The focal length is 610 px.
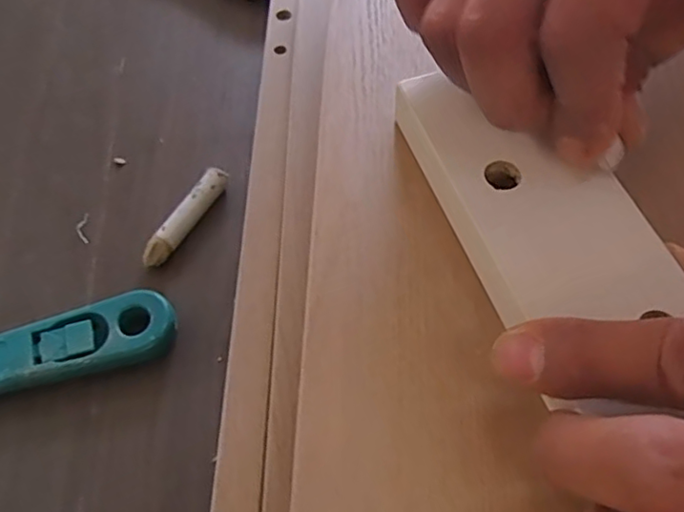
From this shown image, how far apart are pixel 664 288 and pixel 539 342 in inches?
1.82

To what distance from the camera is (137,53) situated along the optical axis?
38.6 cm

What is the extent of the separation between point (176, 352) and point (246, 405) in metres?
0.051

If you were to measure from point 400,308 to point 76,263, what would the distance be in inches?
7.65

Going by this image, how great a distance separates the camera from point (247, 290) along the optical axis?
0.279m

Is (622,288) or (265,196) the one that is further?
(265,196)

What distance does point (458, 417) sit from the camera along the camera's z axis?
6.87 inches

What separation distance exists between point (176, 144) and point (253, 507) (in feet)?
0.681

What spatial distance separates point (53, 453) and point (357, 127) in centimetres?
18.7

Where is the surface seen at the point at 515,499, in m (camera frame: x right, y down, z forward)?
(0.047, 0.065, 0.162)

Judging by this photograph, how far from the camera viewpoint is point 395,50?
10.05 inches

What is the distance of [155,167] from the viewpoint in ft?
1.112

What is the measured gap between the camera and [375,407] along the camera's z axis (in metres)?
0.177

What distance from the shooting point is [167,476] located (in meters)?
0.255

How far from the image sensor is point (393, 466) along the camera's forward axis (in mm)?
168

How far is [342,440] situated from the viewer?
17.1cm

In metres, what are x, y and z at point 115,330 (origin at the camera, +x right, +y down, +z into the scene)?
(-0.102, 0.034, 0.277)

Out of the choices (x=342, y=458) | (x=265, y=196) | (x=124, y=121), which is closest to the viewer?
(x=342, y=458)

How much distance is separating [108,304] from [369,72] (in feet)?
0.518

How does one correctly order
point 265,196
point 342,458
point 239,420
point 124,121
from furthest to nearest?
point 124,121 > point 265,196 > point 239,420 > point 342,458

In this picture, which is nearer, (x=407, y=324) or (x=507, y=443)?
(x=507, y=443)

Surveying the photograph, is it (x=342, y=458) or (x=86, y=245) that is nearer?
(x=342, y=458)

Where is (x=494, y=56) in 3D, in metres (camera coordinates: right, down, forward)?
(0.043, -0.056, 0.170)
